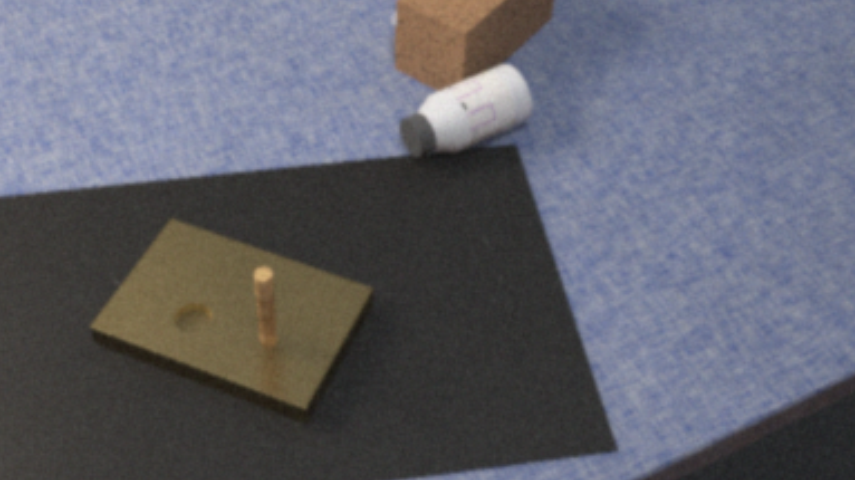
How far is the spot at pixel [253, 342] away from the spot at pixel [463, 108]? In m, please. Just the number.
0.24
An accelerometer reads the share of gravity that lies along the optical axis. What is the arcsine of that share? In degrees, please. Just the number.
49
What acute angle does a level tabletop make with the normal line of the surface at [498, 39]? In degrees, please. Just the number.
0
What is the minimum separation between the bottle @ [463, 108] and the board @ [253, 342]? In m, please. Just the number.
0.13
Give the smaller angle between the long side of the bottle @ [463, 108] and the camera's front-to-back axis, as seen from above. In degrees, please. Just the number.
54
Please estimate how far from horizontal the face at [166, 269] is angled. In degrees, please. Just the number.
0
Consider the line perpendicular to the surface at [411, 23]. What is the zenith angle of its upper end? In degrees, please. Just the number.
89
